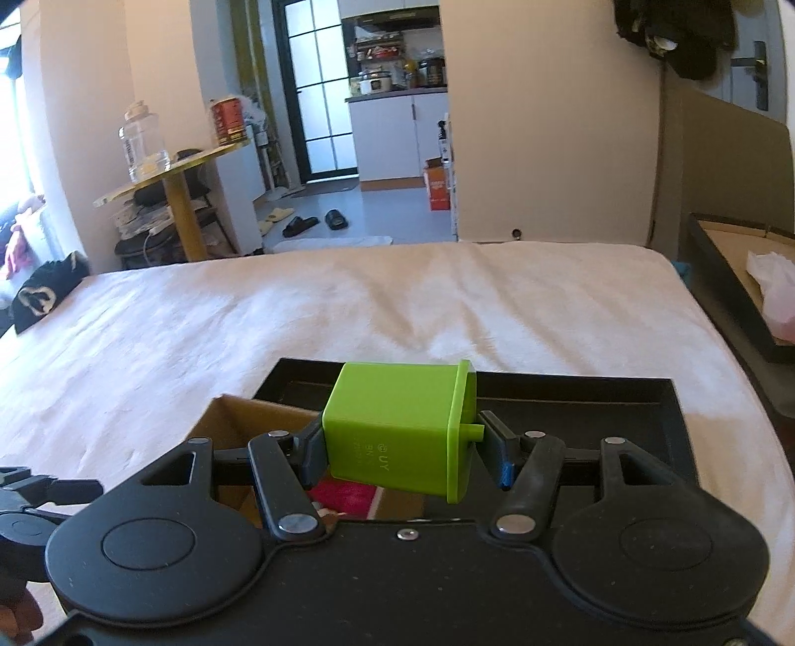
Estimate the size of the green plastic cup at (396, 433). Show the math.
Actual size: about 5.1 cm
Opposite edges: (324, 435), (483, 431)
Size in pixels = sqrt((483 - 324)^2 + (435 - 431)^2) = 159 px
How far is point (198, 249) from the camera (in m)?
1.076
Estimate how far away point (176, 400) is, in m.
0.404
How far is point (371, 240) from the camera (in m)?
1.927
